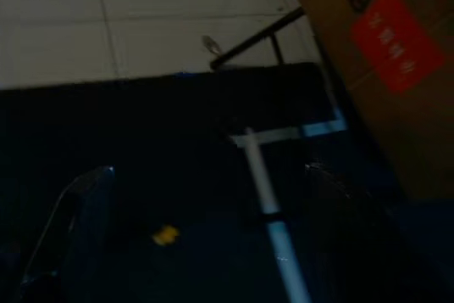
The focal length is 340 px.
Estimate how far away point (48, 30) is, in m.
0.907
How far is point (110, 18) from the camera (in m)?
0.975
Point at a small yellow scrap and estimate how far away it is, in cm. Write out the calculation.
Pixel: (164, 234)
Edges: (157, 244), (174, 227)
Size in pixels = sqrt((174 - 157)^2 + (244 - 227)^2) = 24 px
Real size: about 4.9 cm
Depth = focal length * real size / size in pixels = 340 * 4.9 / 24 = 69.4 cm
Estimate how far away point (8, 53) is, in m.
0.851
